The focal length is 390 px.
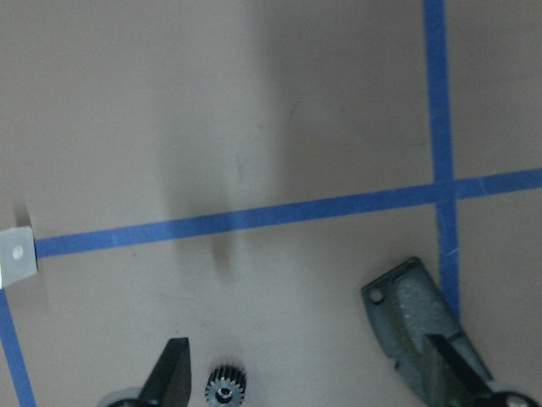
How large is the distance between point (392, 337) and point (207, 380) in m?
0.109

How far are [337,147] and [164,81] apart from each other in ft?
0.309

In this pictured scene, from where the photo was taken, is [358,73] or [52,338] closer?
[358,73]

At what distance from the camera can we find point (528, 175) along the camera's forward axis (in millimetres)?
204

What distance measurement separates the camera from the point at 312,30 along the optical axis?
0.194 meters

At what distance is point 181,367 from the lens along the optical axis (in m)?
0.134

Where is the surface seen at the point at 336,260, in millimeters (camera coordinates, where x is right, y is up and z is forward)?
(35, -30, 214)

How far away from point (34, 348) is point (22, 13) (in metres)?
0.182

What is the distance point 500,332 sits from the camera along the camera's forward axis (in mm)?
221

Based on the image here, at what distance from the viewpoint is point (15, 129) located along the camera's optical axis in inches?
8.08

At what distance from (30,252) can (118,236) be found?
4.9cm

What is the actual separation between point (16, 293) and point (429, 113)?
24.5 cm

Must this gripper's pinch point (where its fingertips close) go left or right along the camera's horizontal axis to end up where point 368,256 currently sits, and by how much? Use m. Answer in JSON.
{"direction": "right", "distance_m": 0.039}

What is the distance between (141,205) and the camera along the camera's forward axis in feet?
0.693

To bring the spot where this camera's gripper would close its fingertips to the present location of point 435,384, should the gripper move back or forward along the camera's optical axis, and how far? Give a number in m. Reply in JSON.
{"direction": "back", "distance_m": 0.027}

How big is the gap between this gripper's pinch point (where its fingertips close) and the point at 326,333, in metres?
0.065

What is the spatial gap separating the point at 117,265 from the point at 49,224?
1.68 inches

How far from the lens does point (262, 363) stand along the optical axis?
0.743 ft

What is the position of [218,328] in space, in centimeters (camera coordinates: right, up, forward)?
(-3.1, -7.0, 22.3)

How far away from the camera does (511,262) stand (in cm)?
21.3

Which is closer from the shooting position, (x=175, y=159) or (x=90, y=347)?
(x=175, y=159)

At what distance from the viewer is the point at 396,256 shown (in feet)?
0.699

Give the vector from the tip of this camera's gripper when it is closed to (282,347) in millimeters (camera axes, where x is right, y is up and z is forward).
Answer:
(-7, -24, 64)

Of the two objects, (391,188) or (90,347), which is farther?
(90,347)

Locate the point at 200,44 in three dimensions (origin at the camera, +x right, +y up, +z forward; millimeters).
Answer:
(-36, 80, 196)
